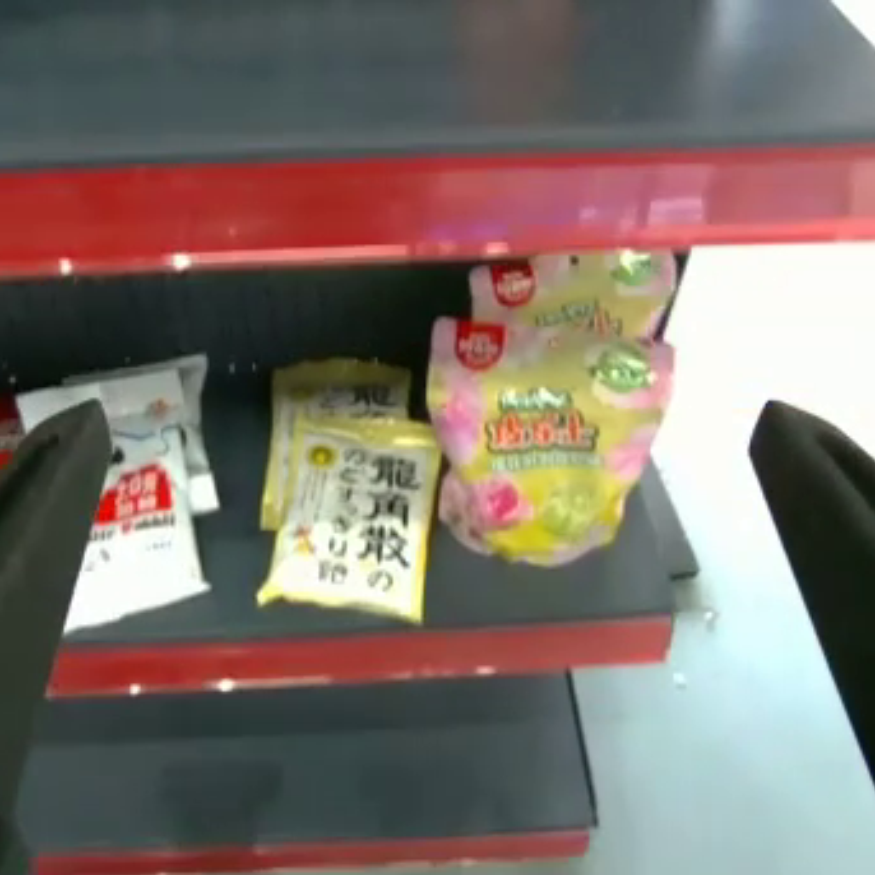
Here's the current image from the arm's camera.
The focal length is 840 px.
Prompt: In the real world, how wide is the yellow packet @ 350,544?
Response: The real width of the yellow packet @ 350,544 is roughly 11.8 centimeters.

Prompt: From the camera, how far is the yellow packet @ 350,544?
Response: From the lens, the yellow packet @ 350,544 is about 68.9 centimeters away.

